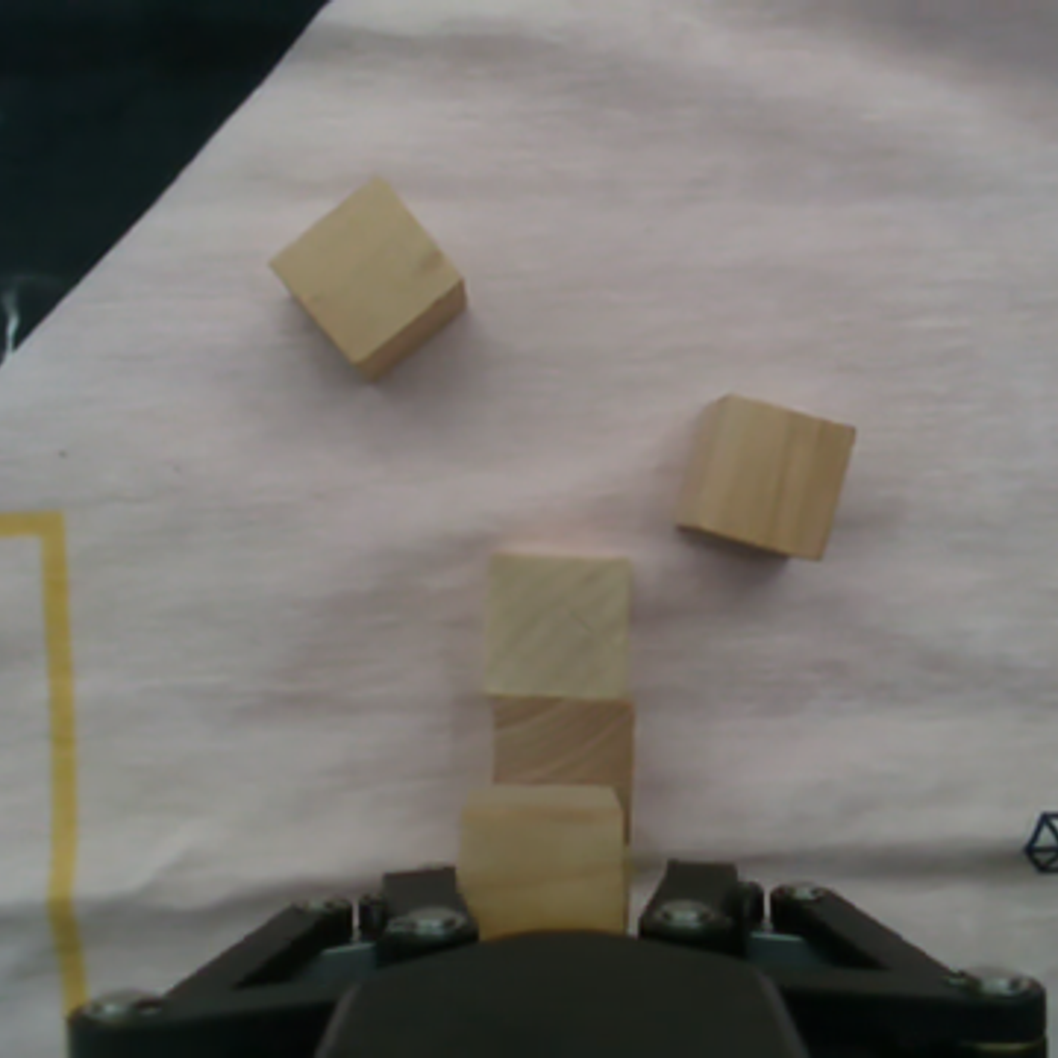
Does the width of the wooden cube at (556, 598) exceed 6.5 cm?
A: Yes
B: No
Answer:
B
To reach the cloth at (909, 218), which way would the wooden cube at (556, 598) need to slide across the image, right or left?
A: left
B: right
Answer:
B
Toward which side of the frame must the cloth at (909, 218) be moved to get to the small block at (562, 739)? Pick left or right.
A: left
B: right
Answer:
A
